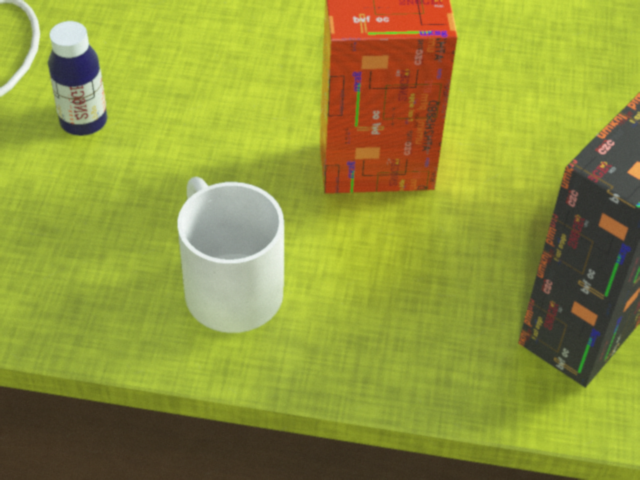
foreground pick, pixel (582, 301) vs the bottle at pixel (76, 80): Pixel (582, 301)
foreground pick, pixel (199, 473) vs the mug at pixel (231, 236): The mug at pixel (231, 236)
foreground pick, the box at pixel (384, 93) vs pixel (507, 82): The box at pixel (384, 93)
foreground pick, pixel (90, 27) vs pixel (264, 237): Pixel (264, 237)
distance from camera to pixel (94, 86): 41.0in
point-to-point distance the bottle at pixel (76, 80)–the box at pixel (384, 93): 10.5in
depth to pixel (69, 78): 40.2in
